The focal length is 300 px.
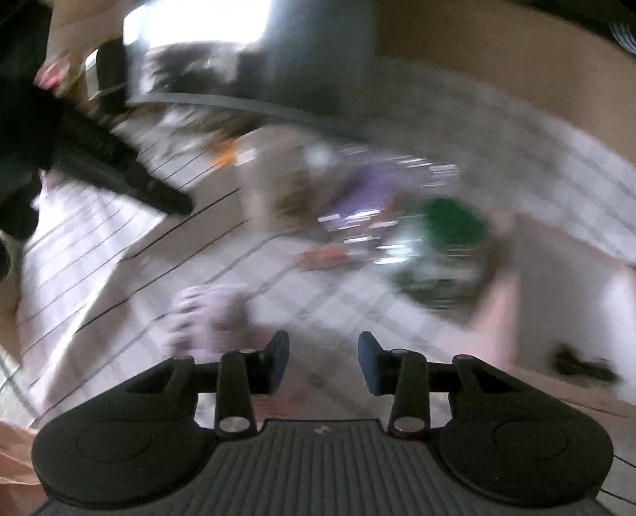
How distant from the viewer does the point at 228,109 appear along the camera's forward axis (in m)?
0.361

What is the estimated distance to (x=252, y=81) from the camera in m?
0.323

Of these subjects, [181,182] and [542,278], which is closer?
[542,278]

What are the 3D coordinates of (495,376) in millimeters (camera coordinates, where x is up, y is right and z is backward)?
(-31, 50, -73)

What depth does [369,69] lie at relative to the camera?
0.783 feet

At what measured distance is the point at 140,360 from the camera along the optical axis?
16.4cm

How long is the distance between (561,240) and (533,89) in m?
0.172

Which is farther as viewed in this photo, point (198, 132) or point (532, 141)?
point (198, 132)

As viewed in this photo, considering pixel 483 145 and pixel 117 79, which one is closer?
pixel 483 145

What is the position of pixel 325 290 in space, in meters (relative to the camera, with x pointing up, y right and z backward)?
(-0.015, 0.001, -0.223)

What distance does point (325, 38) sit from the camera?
24.4 centimetres

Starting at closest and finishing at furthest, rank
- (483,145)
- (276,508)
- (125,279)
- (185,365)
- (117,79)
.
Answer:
(276,508) → (185,365) → (125,279) → (483,145) → (117,79)

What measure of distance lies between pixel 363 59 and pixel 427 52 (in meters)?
0.116

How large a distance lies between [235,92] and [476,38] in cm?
32.2

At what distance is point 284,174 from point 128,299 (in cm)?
16.4

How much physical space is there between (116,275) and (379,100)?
0.359 meters

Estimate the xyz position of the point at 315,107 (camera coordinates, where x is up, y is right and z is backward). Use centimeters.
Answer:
(17.9, -1.0, -29.1)

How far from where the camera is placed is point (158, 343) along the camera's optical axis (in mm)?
176

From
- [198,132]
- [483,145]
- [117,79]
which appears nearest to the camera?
[483,145]

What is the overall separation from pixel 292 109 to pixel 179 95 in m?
0.273

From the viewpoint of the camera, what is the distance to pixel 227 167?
1.104ft

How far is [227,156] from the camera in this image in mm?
352

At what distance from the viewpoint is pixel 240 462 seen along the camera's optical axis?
4.4cm
